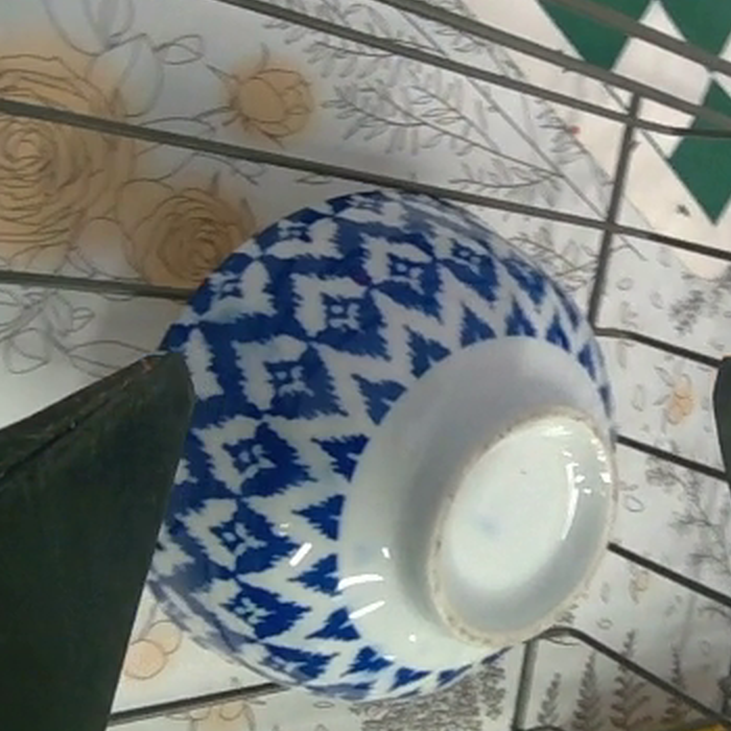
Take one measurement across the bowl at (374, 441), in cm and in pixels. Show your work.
True size: about 9.5 cm
Edge pixels: (370, 697), (405, 195)
Apparent size = sqrt((405 - 370)^2 + (697 - 195)^2) = 503 px
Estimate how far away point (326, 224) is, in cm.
16.8
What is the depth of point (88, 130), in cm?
19.0
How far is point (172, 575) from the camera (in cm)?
15.4
